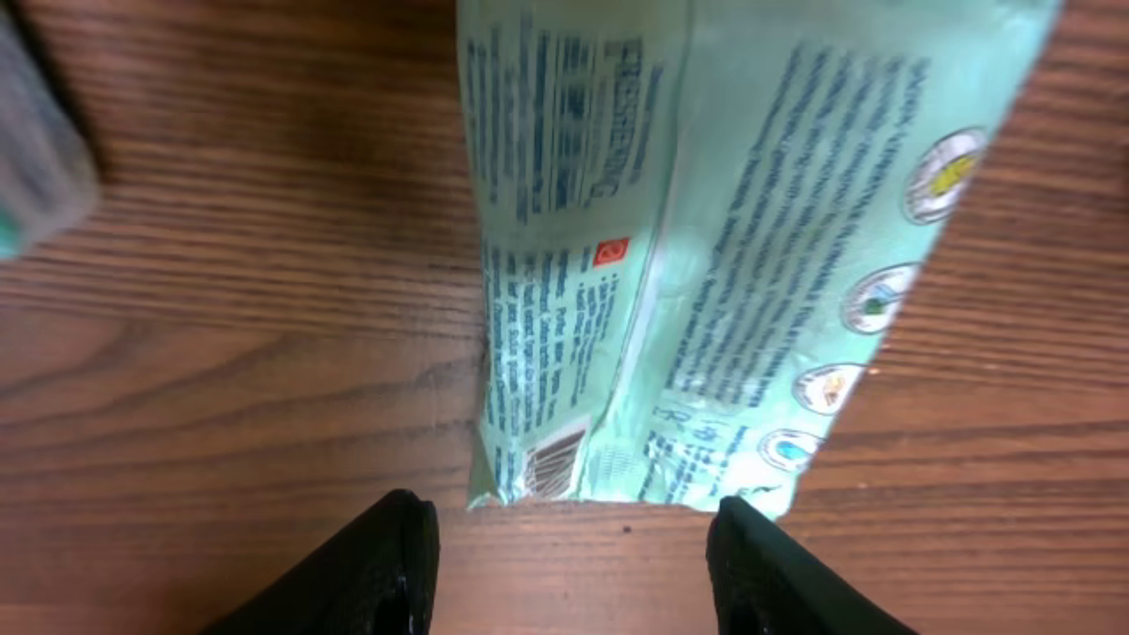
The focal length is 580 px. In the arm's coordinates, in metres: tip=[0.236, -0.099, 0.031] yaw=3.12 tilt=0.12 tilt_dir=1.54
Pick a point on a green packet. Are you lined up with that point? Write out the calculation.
Green packet: pixel (48, 182)
Spot straight below the gripper: (563, 369)
Gap right in the image ≈ -0.081 m
Gap up in the image ≈ 0.048 m
Image right, in the arm's axes = (cos(yaw), sin(yaw)) = (cos(3.12), sin(3.12)) = (-1.000, 0.022)
Image up, in the arm's axes = (-sin(yaw), cos(yaw)) = (-0.022, -1.000)
Move = gap right · image right + gap up · image up = -0.081 · (-1.000, 0.022) + 0.048 · (-0.022, -1.000) = (0.080, -0.050) m
Goal = tip + move = (0.236, -0.099) + (0.080, -0.050) = (0.316, -0.149) m
Distance to move = √(0.080² + (-0.050)²) = 0.094 m
Lined up (within 0.02 m)? 0.094 ≥ 0.02, so no
